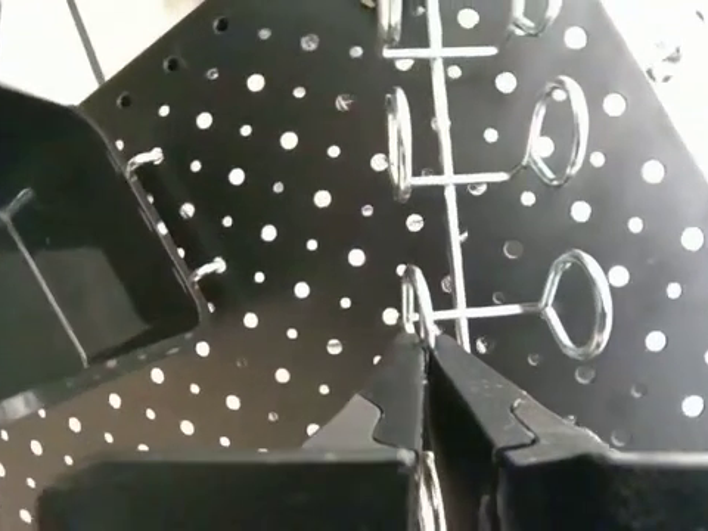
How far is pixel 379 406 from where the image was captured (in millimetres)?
67

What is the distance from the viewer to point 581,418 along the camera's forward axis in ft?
0.54

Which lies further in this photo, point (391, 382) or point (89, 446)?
point (89, 446)

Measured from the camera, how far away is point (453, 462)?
7.5 cm

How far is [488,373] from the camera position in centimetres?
8.0

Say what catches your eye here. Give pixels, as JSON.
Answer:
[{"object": "ring", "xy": [409, 309]}]

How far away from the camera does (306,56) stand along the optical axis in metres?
0.18

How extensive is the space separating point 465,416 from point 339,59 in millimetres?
151

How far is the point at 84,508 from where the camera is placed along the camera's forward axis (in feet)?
0.12

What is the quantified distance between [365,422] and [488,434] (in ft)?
0.05

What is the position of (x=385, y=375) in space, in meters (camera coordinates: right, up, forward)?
(0.005, -0.018, 0.079)

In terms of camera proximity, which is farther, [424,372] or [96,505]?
[424,372]

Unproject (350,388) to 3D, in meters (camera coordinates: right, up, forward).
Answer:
(-0.001, -0.049, 0.187)

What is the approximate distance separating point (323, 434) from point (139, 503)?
0.094 ft

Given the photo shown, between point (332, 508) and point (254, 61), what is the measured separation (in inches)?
7.32

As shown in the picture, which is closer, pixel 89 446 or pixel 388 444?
pixel 388 444

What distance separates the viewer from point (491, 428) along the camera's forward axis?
0.06m

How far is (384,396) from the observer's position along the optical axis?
0.07 m
